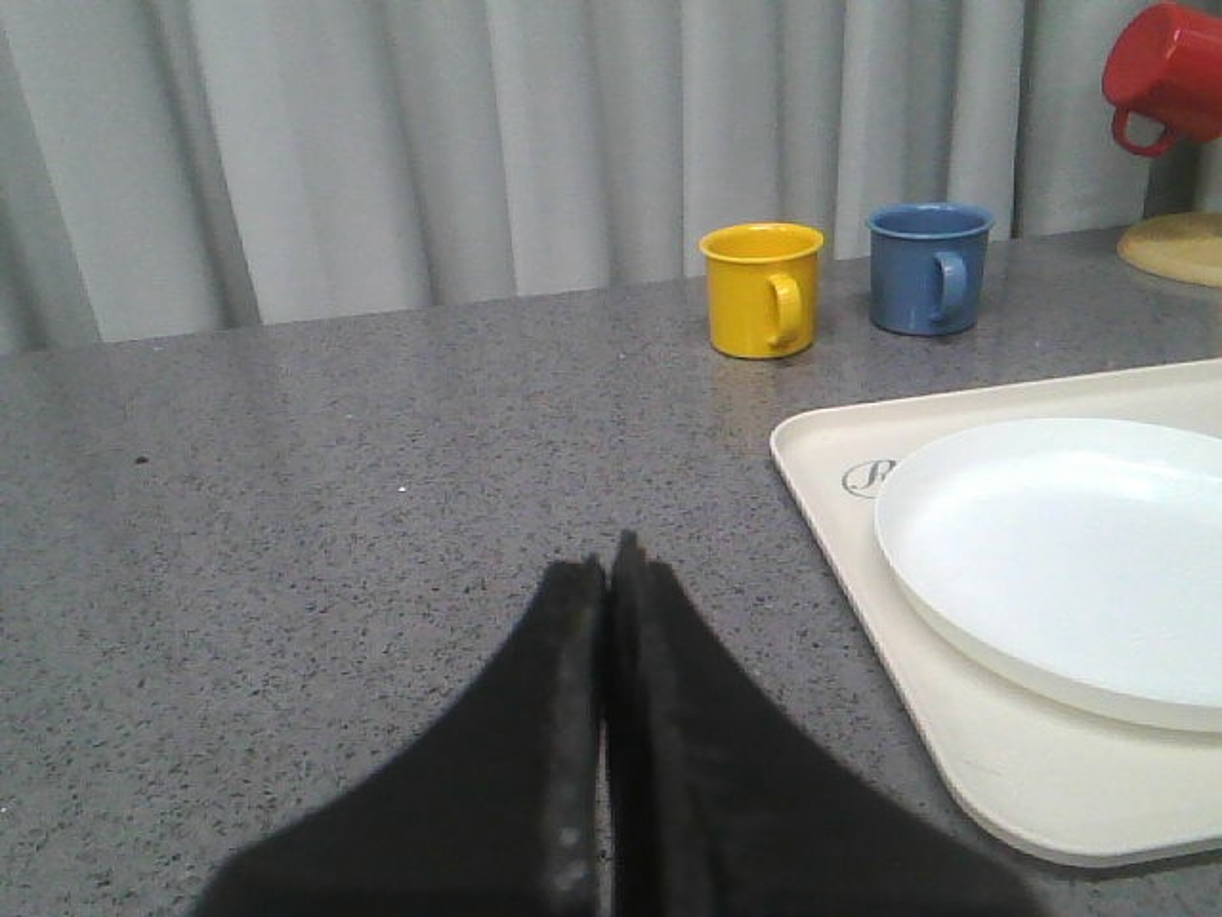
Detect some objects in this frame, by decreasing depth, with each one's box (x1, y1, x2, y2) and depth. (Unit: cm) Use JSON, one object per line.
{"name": "red mug", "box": [1102, 0, 1222, 157], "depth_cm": 58.0}
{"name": "blue mug", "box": [867, 203, 995, 336], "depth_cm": 56.7}
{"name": "yellow mug", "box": [699, 222, 825, 359], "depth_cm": 55.3}
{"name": "white plate", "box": [874, 418, 1222, 732], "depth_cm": 37.3}
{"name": "beige tray", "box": [771, 359, 1222, 867], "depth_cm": 28.3}

